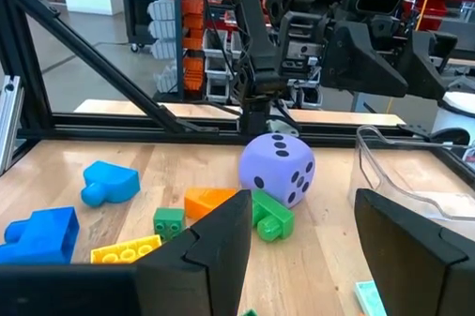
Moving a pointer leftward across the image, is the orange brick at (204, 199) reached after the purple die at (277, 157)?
yes
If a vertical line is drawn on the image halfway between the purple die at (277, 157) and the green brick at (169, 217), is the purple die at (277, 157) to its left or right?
right
